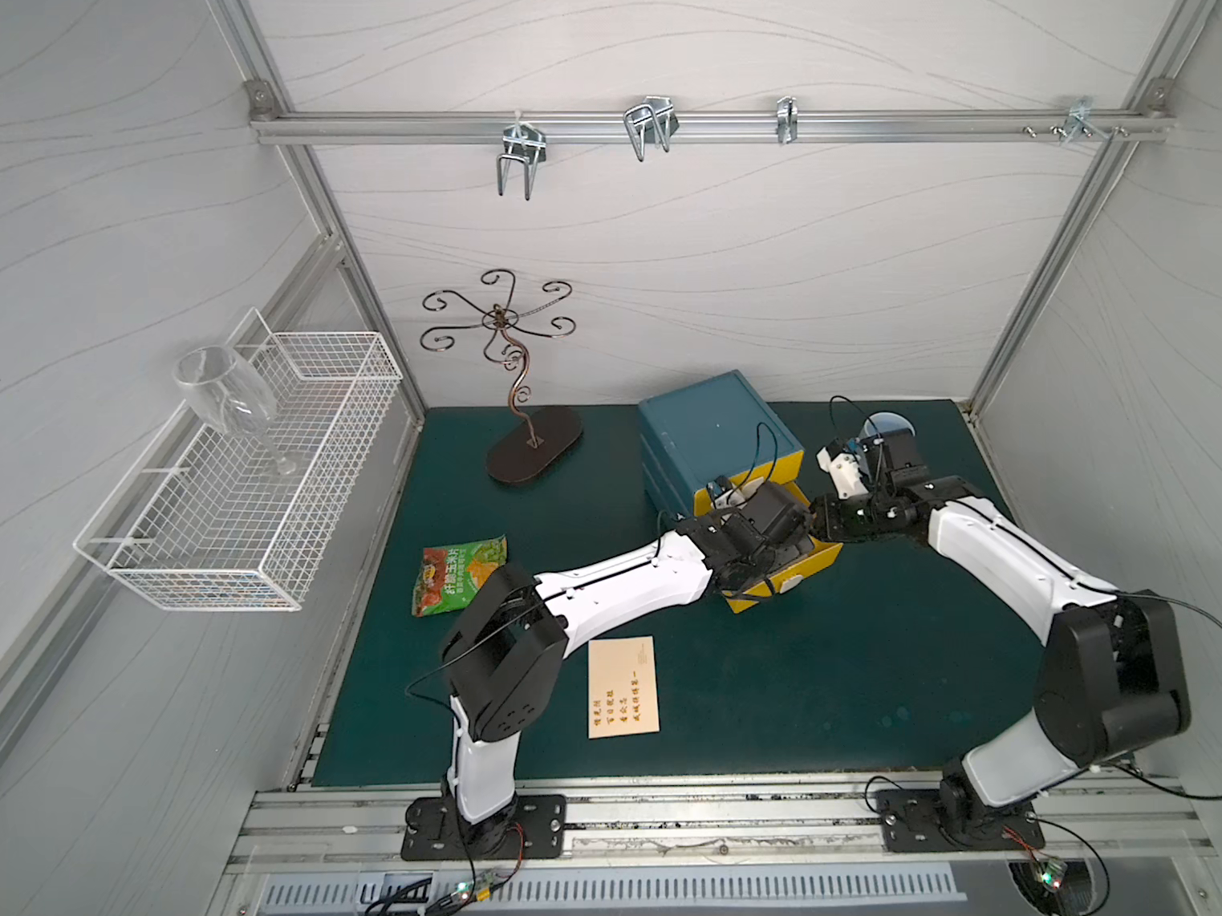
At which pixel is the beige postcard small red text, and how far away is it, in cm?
(623, 698), 86.0 cm
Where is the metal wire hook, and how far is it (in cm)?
(656, 118), 76.7 cm
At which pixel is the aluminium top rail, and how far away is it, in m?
(298, 127), 0.801 m
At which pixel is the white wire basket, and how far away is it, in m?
(286, 446), 0.748 m
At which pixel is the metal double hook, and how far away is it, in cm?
(525, 143), 79.8 cm
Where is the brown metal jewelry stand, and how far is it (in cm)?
(527, 455), 113.0 cm
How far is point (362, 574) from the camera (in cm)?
104.2
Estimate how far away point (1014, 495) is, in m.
1.16
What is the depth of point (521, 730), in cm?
50.7
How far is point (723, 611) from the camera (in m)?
0.87
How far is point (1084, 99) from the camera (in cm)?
77.3
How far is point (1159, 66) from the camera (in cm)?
77.6
